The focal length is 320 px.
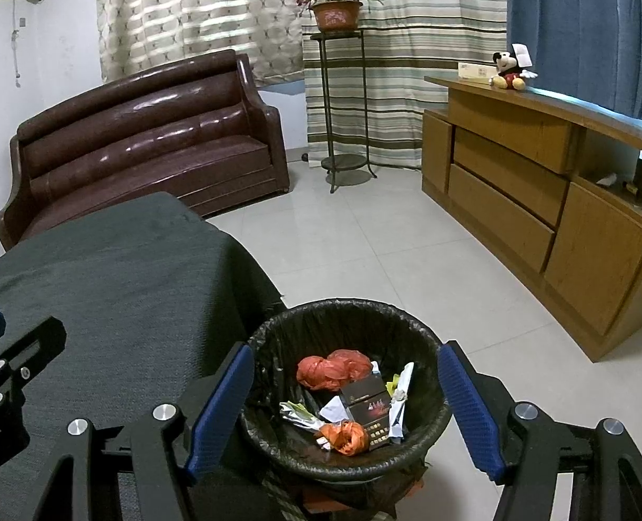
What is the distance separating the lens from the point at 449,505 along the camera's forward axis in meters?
0.479

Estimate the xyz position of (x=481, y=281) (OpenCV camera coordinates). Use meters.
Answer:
(0.565, 0.074, 1.048)

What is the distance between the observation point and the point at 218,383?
0.086m

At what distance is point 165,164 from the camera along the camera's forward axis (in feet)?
5.391

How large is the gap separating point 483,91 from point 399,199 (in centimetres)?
82.1

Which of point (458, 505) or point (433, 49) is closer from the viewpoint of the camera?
point (458, 505)

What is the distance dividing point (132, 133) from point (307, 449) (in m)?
2.103

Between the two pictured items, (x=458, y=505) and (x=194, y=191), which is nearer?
(x=458, y=505)

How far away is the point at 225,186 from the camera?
5.447ft

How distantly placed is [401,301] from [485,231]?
48.1 cm

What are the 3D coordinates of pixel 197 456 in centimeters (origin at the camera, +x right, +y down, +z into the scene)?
(-2.9, 4.4, 6.1)

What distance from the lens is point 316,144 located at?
2.076m

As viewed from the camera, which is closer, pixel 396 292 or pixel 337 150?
pixel 396 292

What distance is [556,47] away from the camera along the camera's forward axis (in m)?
0.833

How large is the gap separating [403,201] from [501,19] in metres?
1.169

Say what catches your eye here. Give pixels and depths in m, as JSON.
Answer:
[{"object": "smaller orange wad", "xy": [343, 439], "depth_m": 0.292}, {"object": "wooden cabinet", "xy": [546, 199], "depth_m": 0.776}, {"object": "tall metal stand", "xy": [341, 99], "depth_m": 1.777}, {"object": "Mickey Mouse plush", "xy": [506, 68], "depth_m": 0.906}, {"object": "grey-clothed table", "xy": [109, 294], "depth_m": 0.297}, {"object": "dark cigarette pack", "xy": [365, 399], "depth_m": 0.331}]

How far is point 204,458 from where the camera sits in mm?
63

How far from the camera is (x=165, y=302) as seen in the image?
0.903 feet
